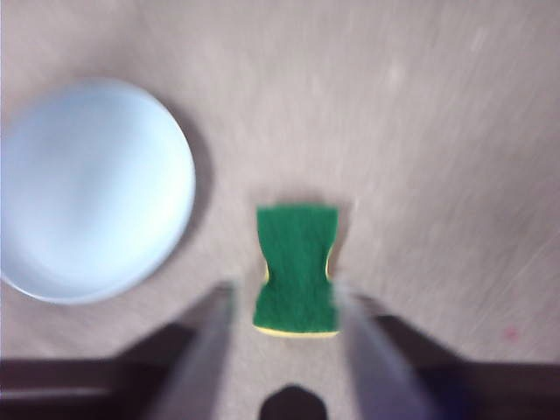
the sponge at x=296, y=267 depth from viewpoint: 12.2 inches
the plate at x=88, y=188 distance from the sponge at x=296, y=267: 8.5 inches
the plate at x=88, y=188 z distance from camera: 14.8 inches
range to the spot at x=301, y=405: 12.4 inches
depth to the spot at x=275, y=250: 12.5 inches
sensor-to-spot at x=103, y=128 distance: 15.4 inches
